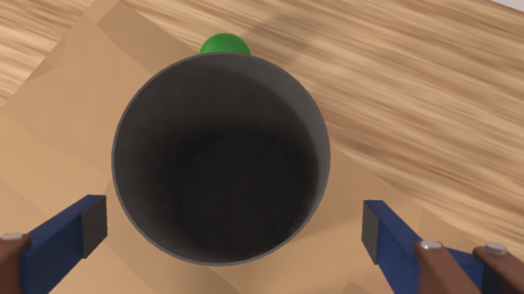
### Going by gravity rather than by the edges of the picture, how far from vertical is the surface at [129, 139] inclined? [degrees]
0 degrees

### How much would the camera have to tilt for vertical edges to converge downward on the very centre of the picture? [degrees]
13 degrees

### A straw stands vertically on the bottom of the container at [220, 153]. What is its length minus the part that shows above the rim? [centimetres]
14.2 cm

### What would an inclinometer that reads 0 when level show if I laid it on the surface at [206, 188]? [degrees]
0 degrees

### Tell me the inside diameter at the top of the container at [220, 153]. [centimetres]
9.4 cm

